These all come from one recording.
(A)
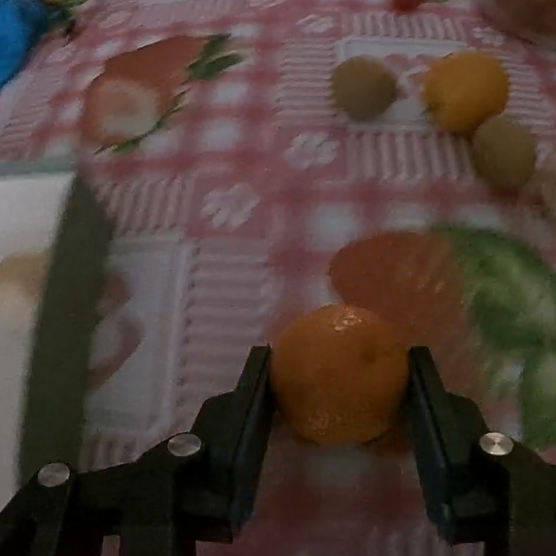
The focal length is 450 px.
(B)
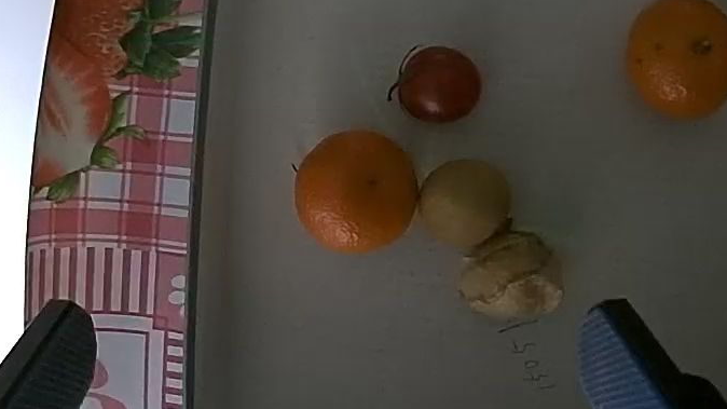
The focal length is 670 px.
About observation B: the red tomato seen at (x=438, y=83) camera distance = 0.191 metres
